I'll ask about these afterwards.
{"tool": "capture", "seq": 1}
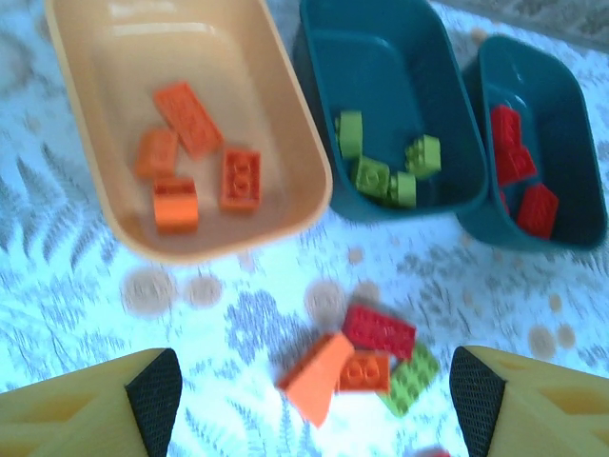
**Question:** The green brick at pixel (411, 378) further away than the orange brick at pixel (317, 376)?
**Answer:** Yes

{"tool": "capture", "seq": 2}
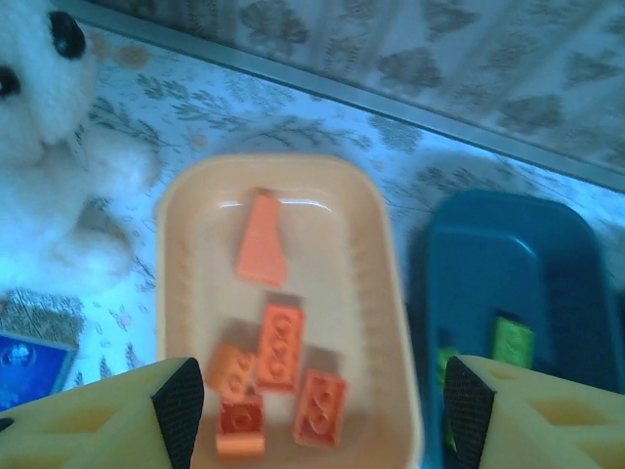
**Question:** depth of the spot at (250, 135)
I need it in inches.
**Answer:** 13.9 in

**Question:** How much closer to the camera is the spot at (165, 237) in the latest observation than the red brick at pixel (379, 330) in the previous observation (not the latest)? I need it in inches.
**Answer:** 2.8 in

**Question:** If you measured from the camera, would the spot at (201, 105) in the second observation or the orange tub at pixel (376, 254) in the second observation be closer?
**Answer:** The orange tub at pixel (376, 254) in the second observation

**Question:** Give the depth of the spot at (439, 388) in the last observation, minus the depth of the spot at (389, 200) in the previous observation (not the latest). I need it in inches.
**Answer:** -2.1 in

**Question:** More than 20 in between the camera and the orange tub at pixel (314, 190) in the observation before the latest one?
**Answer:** No

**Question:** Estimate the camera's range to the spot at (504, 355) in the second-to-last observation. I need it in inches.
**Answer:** 3.3 in

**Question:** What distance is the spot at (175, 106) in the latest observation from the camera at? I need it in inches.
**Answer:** 13.7 in

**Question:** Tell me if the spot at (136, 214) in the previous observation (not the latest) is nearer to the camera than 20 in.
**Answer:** Yes

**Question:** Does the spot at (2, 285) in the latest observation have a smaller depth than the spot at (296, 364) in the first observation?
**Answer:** Yes

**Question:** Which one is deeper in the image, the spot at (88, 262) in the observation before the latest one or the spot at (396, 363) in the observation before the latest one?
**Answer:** The spot at (396, 363) in the observation before the latest one

